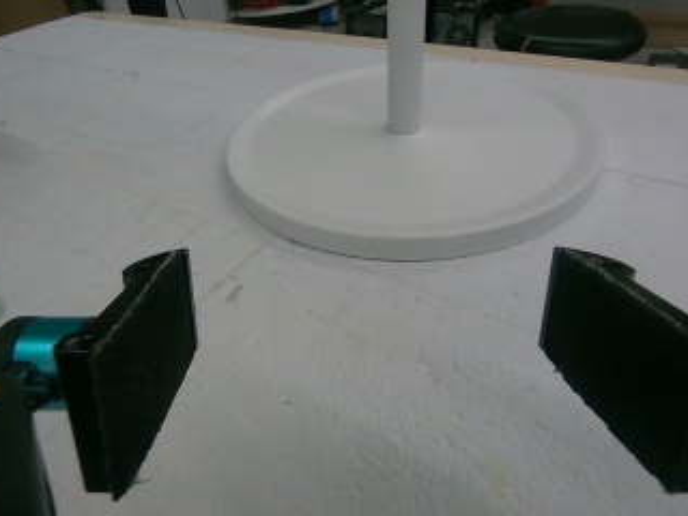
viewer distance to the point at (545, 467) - 132 mm
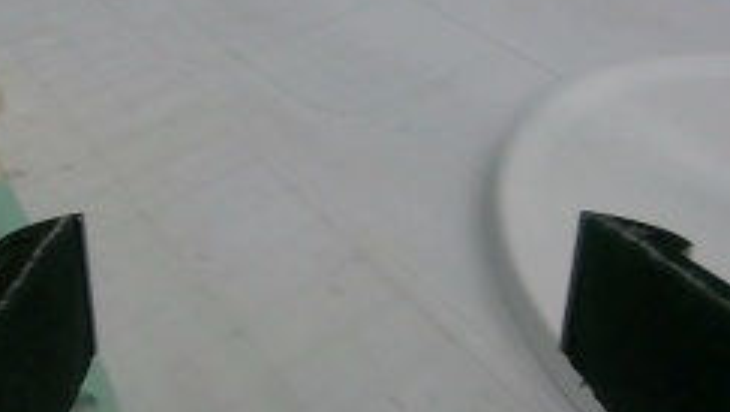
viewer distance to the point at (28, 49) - 283 mm
